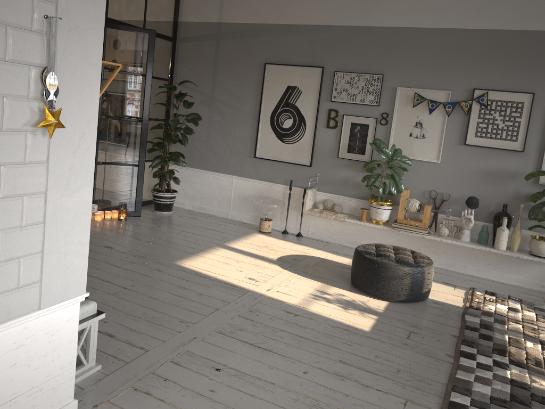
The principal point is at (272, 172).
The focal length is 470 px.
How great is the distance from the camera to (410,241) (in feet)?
17.8

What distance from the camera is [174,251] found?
4.76 metres

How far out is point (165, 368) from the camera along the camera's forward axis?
266 centimetres

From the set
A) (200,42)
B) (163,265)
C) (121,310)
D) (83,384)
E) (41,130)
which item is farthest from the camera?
(200,42)

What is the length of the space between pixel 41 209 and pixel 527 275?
4812 mm

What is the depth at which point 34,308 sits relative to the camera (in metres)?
1.87

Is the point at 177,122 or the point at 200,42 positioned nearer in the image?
the point at 177,122

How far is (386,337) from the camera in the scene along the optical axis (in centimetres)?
336

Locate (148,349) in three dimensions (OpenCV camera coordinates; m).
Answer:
(-0.75, 1.07, 2.84)

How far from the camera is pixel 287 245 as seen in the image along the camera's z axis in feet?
17.9

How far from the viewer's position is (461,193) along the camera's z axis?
16.9 ft

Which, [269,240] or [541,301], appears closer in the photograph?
[541,301]

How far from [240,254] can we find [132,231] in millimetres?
1311

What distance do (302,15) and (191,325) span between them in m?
4.09

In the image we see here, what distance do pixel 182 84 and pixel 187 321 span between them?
418cm

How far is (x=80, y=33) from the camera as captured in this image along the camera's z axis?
1861 mm

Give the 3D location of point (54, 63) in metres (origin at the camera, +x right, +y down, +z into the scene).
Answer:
(-0.83, -0.41, 1.78)

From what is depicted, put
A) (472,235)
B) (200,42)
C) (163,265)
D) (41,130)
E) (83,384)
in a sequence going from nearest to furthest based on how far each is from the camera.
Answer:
1. (41,130)
2. (83,384)
3. (163,265)
4. (472,235)
5. (200,42)

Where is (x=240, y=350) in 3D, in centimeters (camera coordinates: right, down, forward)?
(-20, 112, 295)

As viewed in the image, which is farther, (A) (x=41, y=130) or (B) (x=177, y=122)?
(B) (x=177, y=122)

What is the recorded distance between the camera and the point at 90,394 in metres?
2.34

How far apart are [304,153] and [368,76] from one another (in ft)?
3.94

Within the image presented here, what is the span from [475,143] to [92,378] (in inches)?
168
